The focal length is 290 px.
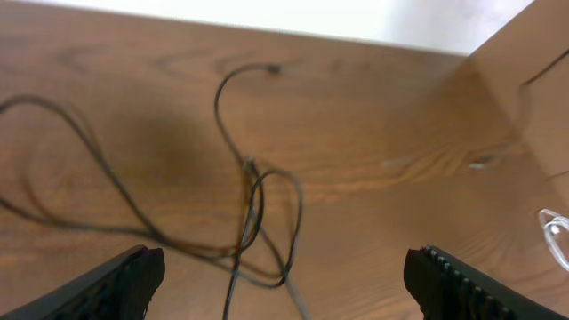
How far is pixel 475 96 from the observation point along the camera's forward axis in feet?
2.565

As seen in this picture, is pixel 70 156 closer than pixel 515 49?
Yes

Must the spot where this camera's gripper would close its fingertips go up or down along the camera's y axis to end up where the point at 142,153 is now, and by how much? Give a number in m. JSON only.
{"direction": "up", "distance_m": 0.043}

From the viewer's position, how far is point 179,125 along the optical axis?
0.395 meters

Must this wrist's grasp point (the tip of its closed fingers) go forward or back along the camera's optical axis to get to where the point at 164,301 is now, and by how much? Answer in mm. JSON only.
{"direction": "forward", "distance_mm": 203}

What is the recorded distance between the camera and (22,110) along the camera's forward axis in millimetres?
326

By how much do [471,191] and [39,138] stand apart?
28.06 inches

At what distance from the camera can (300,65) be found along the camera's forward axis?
1.809 feet

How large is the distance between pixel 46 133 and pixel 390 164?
1.663ft

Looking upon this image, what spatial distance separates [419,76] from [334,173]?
417mm

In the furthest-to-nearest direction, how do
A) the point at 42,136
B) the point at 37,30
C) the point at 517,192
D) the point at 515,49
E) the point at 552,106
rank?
the point at 515,49 > the point at 552,106 > the point at 517,192 > the point at 37,30 > the point at 42,136

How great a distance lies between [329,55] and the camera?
0.601 meters

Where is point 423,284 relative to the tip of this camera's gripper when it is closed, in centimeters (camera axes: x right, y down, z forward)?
(4.8, 0.8, 0.3)

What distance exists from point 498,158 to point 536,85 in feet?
0.803

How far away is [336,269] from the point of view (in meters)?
0.391

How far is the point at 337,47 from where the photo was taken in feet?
2.052

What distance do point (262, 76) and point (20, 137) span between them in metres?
0.334

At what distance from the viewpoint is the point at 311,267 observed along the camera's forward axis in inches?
14.92

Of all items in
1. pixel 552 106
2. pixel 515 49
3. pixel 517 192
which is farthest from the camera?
pixel 515 49

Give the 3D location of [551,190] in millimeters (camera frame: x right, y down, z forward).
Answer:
(666, 76, 718)

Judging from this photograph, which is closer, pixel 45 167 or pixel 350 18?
pixel 45 167

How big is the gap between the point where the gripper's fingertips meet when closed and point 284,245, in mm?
293

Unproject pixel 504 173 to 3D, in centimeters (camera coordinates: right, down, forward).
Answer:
(50.7, 3.1, 66.6)

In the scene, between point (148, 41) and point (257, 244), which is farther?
point (148, 41)

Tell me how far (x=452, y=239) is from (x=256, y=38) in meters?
0.506

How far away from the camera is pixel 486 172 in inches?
25.18

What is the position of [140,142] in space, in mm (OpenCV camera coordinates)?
(-185, -22, 363)
